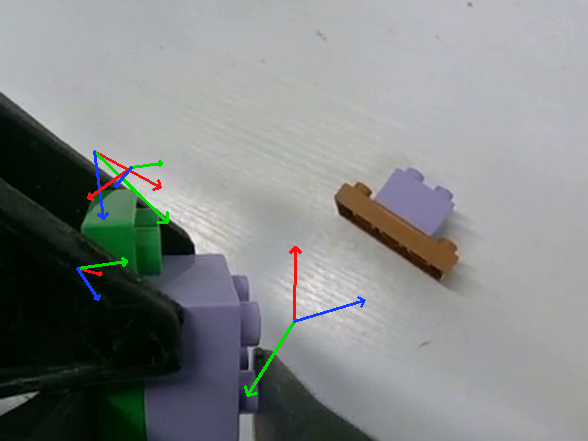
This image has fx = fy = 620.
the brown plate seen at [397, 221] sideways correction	right 9.5 centimeters
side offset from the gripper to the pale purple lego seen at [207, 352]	right 0.6 centimeters
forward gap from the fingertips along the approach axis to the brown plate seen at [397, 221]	12.7 centimeters
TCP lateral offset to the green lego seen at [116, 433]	left 1.2 centimeters
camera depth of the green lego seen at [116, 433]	12.4 centimeters
